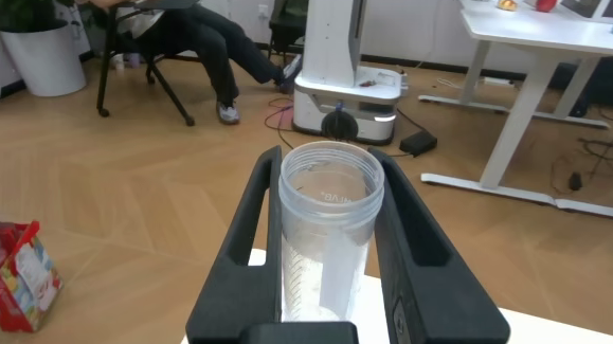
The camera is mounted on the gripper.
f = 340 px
Please report the distance between the lens and pixel (516, 64).
A) 284cm
B) 426cm
A) 284cm

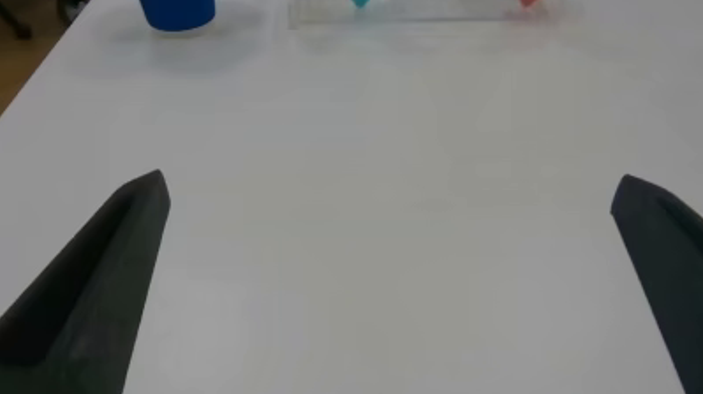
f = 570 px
Please report the distance between the lens and pixel (404, 386).
A) 67cm
B) 15cm
C) 25cm
D) 41cm
C) 25cm

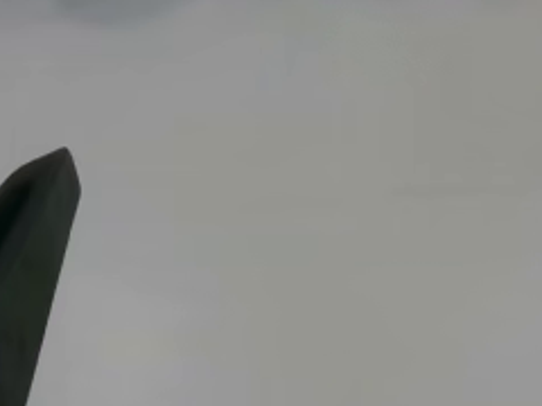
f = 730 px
Please report the distance between the lens and pixel (186, 330).
A) 52cm
B) 96cm
C) 15cm
D) 28cm
D) 28cm

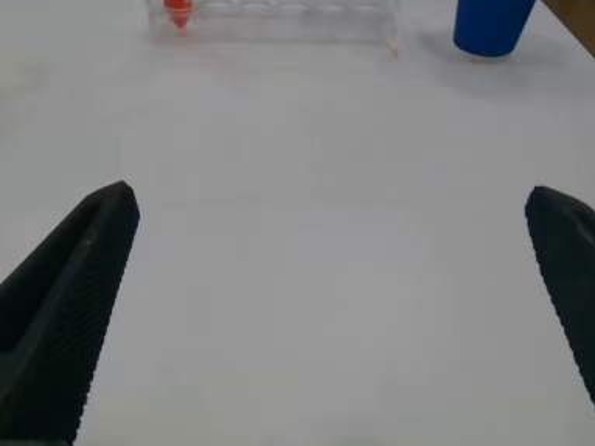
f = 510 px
Please report the distance between the lens and pixel (191, 387).
A) 24cm
B) 64cm
C) 39cm
D) 15cm
A) 24cm

